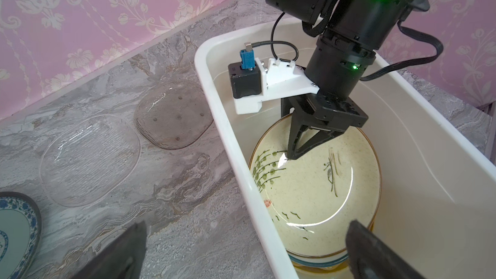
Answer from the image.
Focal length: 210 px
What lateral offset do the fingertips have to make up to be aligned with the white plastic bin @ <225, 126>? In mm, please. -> left: 21
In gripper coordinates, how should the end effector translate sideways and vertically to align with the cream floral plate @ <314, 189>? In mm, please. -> right: 93 / down: 124
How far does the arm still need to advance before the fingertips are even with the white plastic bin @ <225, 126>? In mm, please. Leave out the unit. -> 114
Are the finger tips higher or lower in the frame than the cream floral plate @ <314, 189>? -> lower
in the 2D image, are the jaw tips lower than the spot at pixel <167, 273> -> no
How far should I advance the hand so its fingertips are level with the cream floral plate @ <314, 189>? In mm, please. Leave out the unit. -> 147
